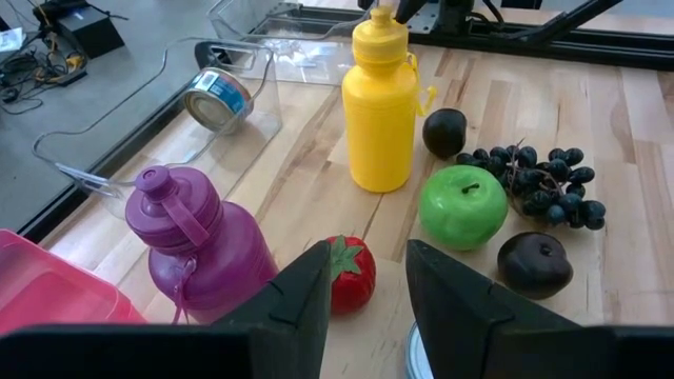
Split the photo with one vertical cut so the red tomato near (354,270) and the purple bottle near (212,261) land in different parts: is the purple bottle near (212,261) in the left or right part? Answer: left
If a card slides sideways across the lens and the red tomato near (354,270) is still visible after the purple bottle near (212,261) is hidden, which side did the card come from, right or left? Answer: left
